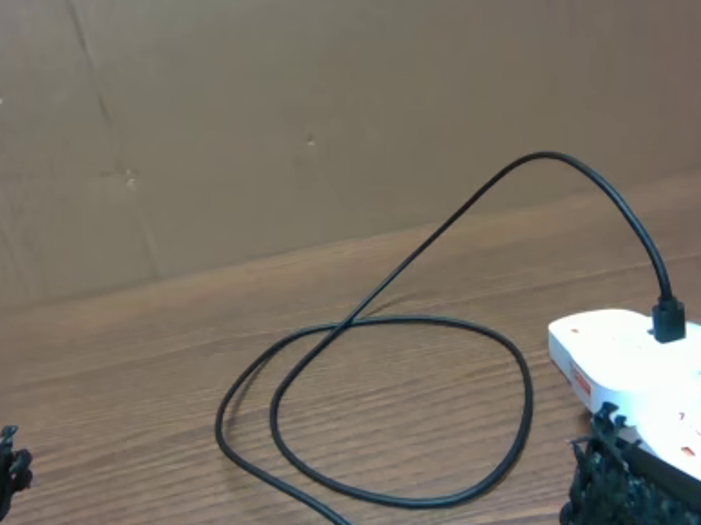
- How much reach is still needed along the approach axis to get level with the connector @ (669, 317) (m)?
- About 0.181 metres.
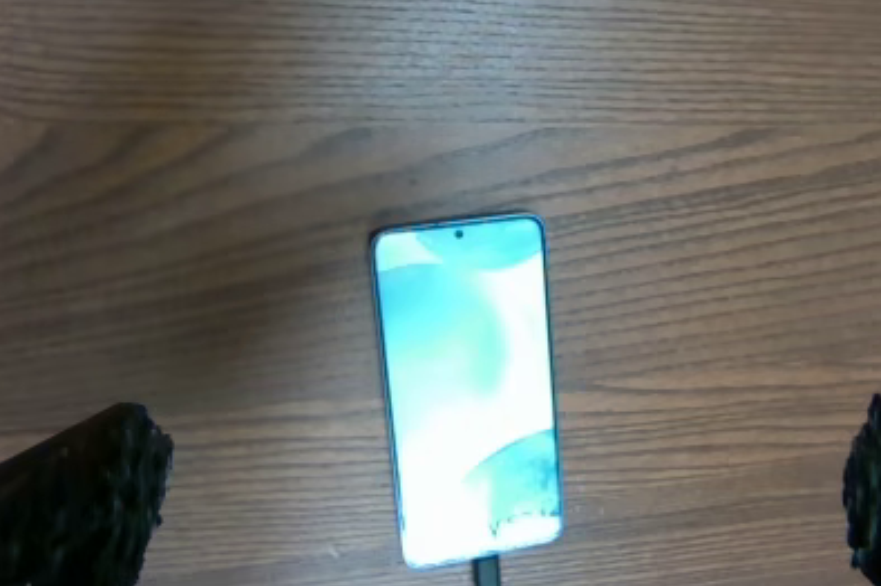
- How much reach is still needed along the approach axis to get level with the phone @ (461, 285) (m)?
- About 0.190 metres.
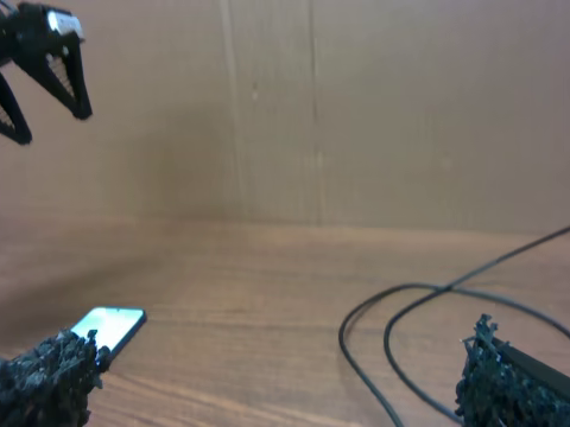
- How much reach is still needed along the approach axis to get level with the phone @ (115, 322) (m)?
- About 0.274 metres.
